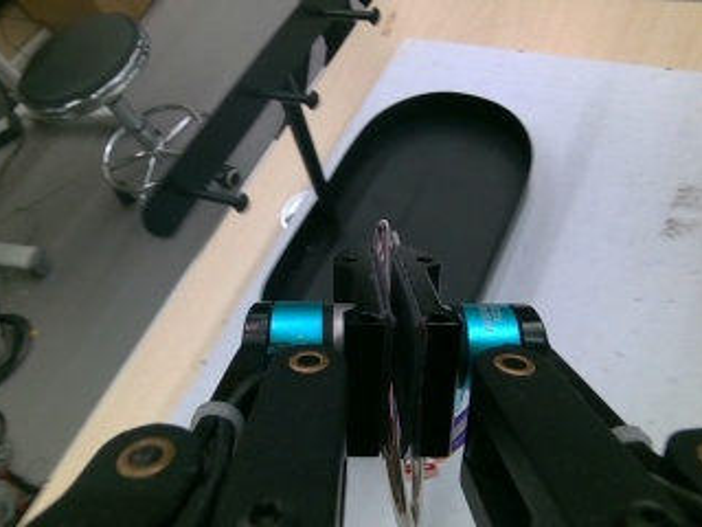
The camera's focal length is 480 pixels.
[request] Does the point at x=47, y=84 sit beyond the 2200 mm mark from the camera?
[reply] No
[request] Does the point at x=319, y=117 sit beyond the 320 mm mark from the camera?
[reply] Yes
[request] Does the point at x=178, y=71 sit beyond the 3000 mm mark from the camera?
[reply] No
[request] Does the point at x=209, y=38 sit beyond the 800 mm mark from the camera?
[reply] Yes
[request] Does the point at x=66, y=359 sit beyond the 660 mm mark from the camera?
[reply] Yes
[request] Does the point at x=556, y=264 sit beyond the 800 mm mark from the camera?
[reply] No
